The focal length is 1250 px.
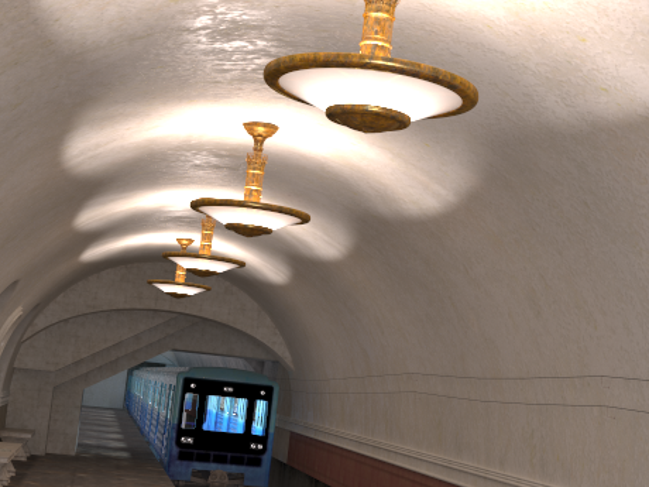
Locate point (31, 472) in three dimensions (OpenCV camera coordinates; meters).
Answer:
(-4.89, 3.84, 21.48)

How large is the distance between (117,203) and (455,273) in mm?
4700

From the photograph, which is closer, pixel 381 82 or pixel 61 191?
pixel 381 82

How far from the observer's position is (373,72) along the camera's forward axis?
5458mm

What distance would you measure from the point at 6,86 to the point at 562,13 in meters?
3.09

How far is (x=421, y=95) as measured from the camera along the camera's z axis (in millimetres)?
5608

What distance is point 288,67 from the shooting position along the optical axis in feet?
18.2

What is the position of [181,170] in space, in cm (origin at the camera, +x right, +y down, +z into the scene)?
(-147, -76, 1314)

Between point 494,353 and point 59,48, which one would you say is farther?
point 494,353

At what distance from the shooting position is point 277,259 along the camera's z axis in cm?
1889

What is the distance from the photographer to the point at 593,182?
800 centimetres

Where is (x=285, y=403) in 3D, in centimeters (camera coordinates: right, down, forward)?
(-82, 341, 2688)

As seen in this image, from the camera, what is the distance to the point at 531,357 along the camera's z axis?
11012 millimetres

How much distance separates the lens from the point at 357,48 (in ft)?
26.1

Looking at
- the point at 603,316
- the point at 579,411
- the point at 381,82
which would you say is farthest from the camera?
the point at 579,411

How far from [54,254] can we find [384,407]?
489 cm

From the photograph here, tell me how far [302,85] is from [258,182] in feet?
16.0

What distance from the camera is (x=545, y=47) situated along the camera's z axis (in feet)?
22.3

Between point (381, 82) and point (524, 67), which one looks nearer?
point (381, 82)

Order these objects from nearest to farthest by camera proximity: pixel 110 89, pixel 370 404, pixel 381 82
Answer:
pixel 381 82, pixel 110 89, pixel 370 404

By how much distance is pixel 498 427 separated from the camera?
40.2ft

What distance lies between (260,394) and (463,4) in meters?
20.7

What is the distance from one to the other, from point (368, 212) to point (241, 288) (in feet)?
39.8
